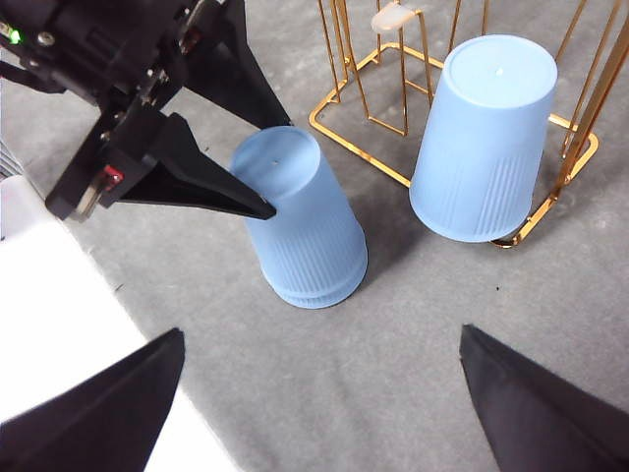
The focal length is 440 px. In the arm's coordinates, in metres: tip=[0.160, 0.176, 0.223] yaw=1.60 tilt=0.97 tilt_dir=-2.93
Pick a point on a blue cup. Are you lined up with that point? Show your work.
Blue cup: pixel (311, 248)
Going straight down, the gripper lands at: (398, 444)
Offset right in the image ~ -0.037 m
Offset up in the image ~ 0.102 m
Image right, in the arm's axes = (cos(yaw), sin(yaw)) = (cos(1.60), sin(1.60)) = (-0.029, 1.000)
Image up, in the arm's axes = (-sin(yaw), cos(yaw)) = (-1.000, -0.029)
Move = offset right * image right + offset up * image up = -0.037 * (-0.029, 1.000) + 0.102 * (-1.000, -0.029) = (-0.101, -0.040) m
Target = tip + move = (0.160, 0.176) + (-0.101, -0.040) = (0.059, 0.136) m
Length of the move = sqrt((-0.101)**2 + (-0.040)**2) = 0.109 m
Lined up (within 0.02 m)? 0.109 >= 0.02, so no
